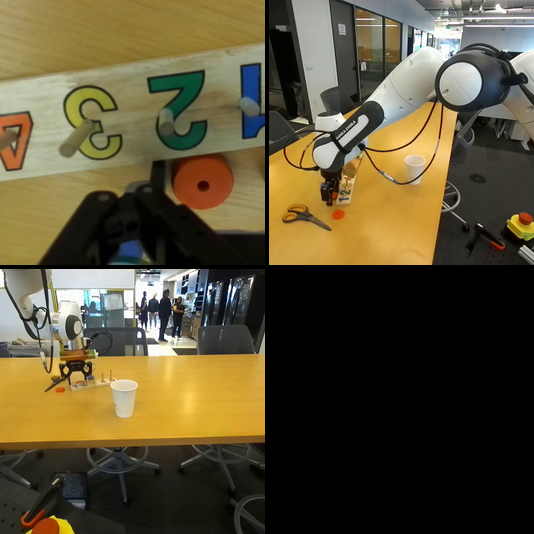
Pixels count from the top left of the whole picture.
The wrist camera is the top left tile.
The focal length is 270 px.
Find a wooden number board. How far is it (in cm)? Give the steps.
Position in the image: (134, 111)
Edges: (108, 67), (122, 165)
Apparent span = √((122 - 108)² + (165 - 67)²) = 99 px
True span ≈ 5.5 cm
Depth = focal length × true span / apparent span = 270 × 5.5 / 99 = 15.0 cm
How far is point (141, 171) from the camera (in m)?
0.166
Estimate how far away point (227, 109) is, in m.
0.142
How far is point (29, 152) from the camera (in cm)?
14.9
